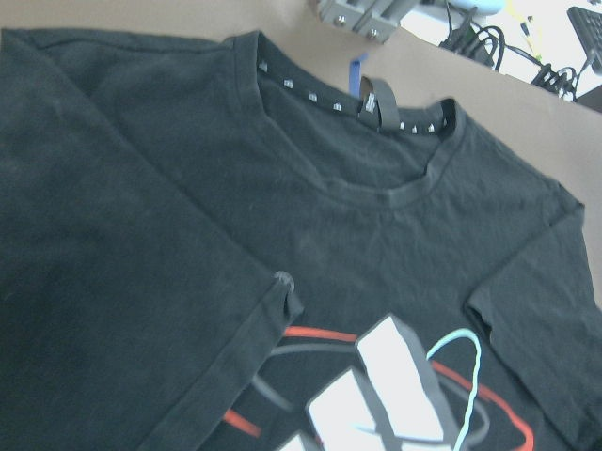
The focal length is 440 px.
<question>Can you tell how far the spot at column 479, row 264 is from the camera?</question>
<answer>It's roughly 35 cm from the lens.</answer>
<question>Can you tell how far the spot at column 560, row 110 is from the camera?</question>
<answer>It's roughly 49 cm from the lens.</answer>
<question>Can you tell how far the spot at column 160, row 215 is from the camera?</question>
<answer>It's roughly 24 cm from the lens.</answer>
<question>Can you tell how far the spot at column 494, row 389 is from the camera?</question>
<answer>It's roughly 32 cm from the lens.</answer>
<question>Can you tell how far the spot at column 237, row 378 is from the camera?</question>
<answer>It's roughly 24 cm from the lens.</answer>
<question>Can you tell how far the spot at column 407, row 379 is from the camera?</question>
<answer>It's roughly 28 cm from the lens.</answer>
